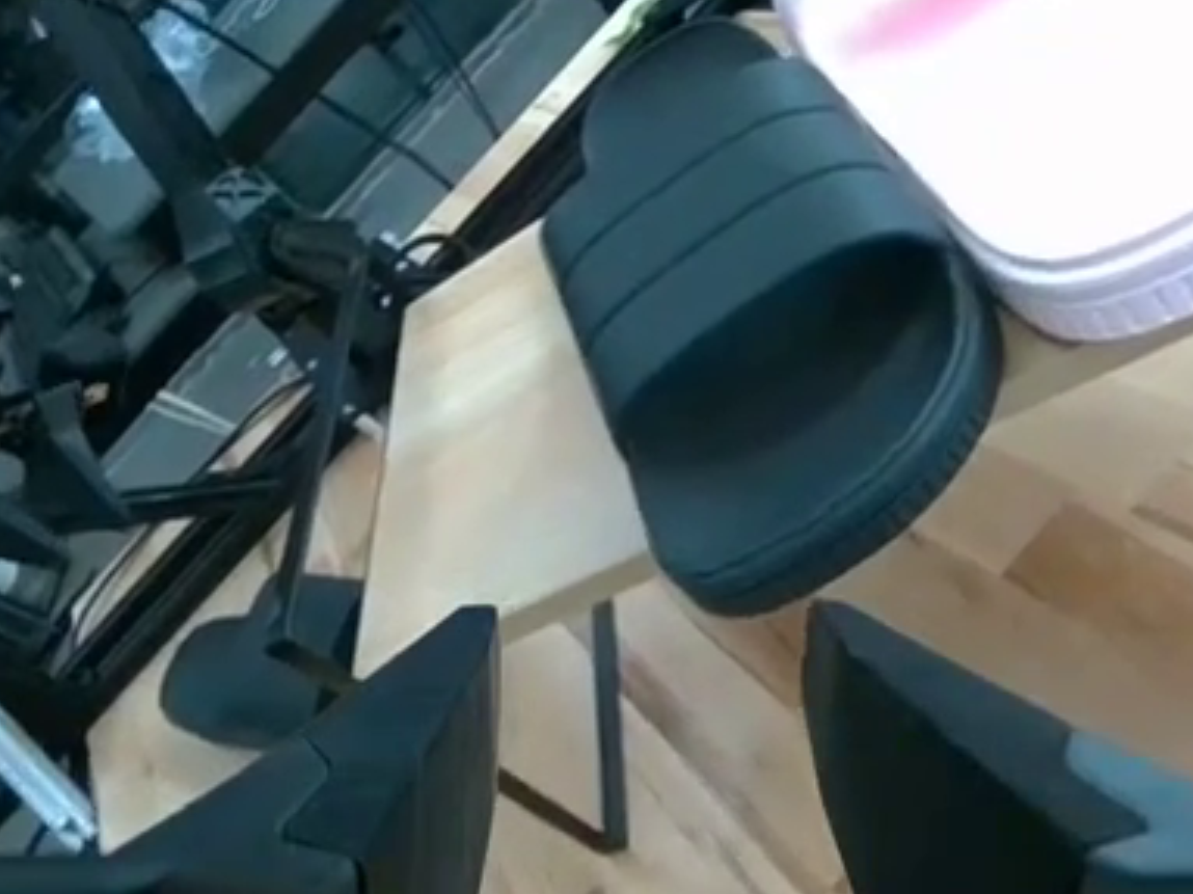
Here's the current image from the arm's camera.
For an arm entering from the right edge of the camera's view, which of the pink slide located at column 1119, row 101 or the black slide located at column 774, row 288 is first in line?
The pink slide
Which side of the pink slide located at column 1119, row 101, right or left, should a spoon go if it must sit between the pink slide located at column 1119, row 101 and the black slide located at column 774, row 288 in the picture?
Left
